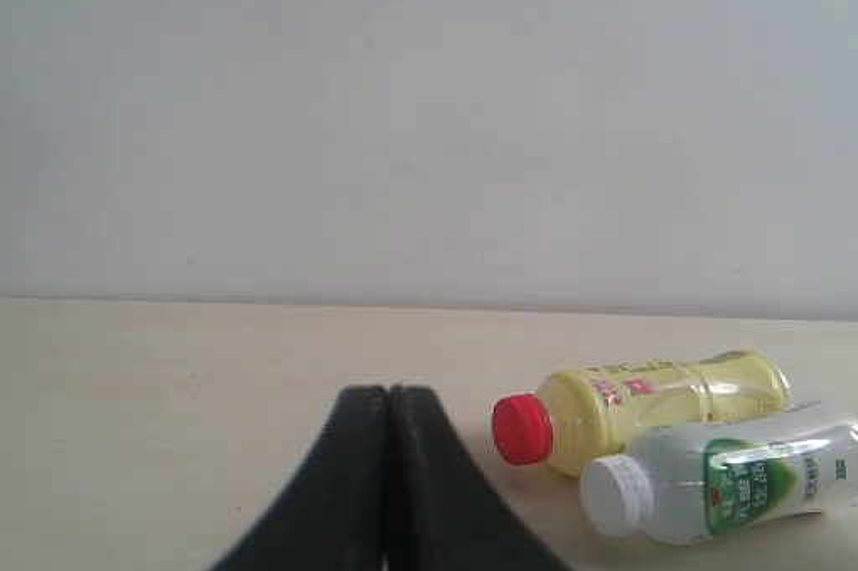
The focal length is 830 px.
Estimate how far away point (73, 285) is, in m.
0.687
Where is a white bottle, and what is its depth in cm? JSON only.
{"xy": [686, 484], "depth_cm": 43.6}
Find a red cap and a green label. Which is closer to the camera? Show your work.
Red cap: pixel (521, 428), depth ~ 49.1 cm
Green label: pixel (747, 484), depth ~ 44.6 cm
Depths: 44.6 < 49.1
Closer: green label
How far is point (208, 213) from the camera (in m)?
0.683
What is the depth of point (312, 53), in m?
0.649
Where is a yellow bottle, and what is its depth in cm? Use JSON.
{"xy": [582, 416], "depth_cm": 48.9}
